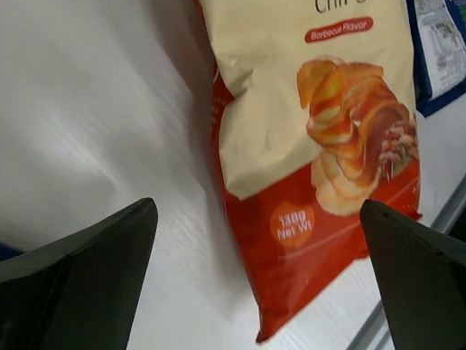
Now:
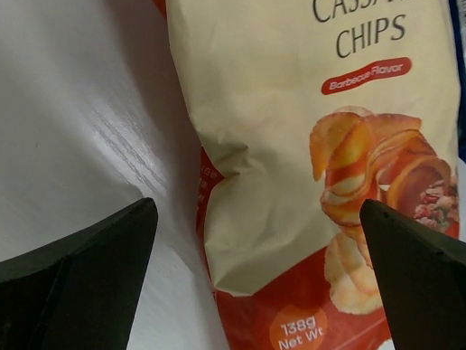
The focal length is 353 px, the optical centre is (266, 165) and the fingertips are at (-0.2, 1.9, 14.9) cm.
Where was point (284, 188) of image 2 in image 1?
[279, 112]
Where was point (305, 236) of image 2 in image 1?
[295, 152]
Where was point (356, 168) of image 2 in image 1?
[333, 102]
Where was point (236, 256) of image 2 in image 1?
[243, 163]
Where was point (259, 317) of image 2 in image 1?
[261, 212]
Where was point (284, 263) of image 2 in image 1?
[280, 172]
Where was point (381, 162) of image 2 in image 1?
[353, 102]
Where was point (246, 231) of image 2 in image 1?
[250, 144]
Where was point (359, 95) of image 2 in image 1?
[334, 46]
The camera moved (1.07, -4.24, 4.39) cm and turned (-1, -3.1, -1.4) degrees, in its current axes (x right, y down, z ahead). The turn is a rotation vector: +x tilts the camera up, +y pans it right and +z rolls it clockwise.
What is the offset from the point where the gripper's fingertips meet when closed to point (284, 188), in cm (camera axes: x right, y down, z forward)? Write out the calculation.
In image 1: (279, 112)
Lens distortion: small
Corrected for the turn = (279, 112) rotated by (1, 3.1, 1.4) degrees = (300, 106)
Disparity in y = 106 - 188 = -82 px
Pixels from centre = 106 - 165 = -59 px
Depth = (focal length × move down - pixels from centre × move ahead) / disparity = (353 × (-4.24) - (-59) × 4.39) / (-82) = (-1496.72 - (-259.01)) / (-82) = -1237.71 / (-82) = 15.1 cm
Right of the camera = (x - centre x) × depth / focal length = (284 - 266) × 15.1 / 353 = 0.8 cm
Down from the camera = (y - centre y) × depth / focal length = (188 - 165) × 15.1 / 353 = 1.0 cm
Offset = (right, down, depth) - fingertips = (0.8, 1.0, 15.1) - (-0.2, 1.9, 14.9) = (1.0, -0.9, 0.2) cm
If I closed now, would that point be between the fingertips? maybe
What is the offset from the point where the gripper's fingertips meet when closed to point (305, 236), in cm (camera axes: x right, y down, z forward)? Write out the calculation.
In image 1: (295, 152)
Lens distortion: small
Corrected for the turn = (295, 152) rotated by (1, 3.1, 1.4) degrees = (315, 147)
Disparity in y = 147 - 236 = -89 px
Pixels from centre = 147 - 165 = -18 px
Depth = (focal length × move down - pixels from centre × move ahead) / disparity = (353 × (-4.24) - (-18) × 4.39) / (-89) = (-1496.72 - (-79.02)) / (-89) = -1417.7 / (-89) = 15.9 cm
Right of the camera = (x - centre x) × depth / focal length = (305 - 266) × 15.9 / 353 = 1.8 cm
Down from the camera = (y - centre y) × depth / focal length = (236 - 165) × 15.9 / 353 = 3.2 cm
Offset = (right, down, depth) - fingertips = (1.8, 3.2, 15.9) - (-0.2, 1.9, 14.9) = (2.0, 1.3, 1.0) cm
If I closed now, would that point be between the fingertips? maybe
